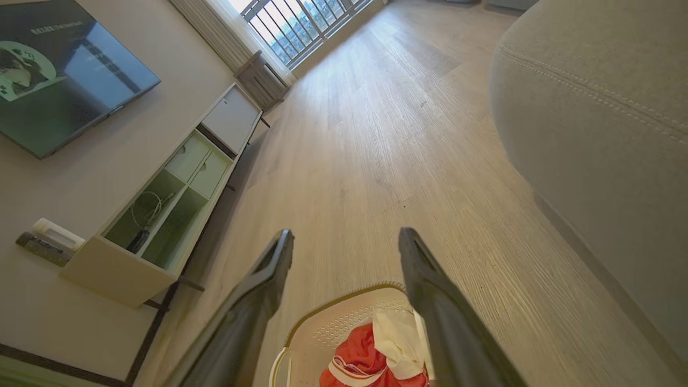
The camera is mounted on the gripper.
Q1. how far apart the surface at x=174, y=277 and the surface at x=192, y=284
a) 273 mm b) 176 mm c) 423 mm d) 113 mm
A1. d

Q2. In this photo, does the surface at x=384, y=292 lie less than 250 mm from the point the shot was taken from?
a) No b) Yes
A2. a

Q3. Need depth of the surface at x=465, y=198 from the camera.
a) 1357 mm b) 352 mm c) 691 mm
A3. c

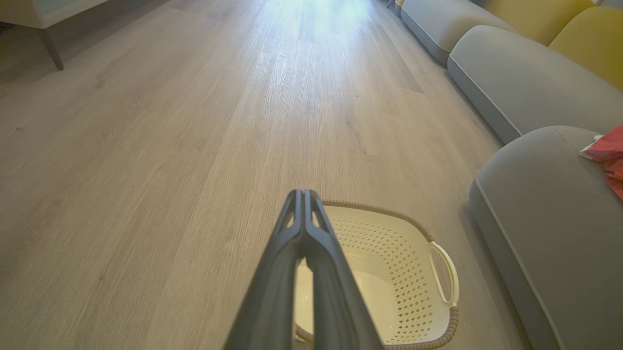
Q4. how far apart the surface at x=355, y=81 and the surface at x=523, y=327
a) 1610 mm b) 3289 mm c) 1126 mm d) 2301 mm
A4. c

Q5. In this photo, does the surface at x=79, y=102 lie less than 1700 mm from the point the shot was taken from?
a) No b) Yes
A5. b

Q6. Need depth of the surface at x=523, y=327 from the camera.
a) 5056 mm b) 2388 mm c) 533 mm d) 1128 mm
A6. c

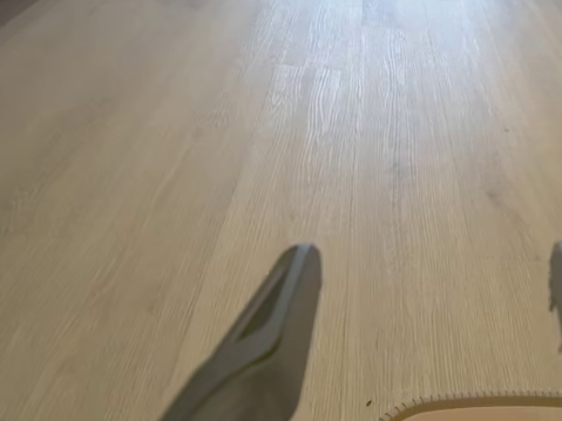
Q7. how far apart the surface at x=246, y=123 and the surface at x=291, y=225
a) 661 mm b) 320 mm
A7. b

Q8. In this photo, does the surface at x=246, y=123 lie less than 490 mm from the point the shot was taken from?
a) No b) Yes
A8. a

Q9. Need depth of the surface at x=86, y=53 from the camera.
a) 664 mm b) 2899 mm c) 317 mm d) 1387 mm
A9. d

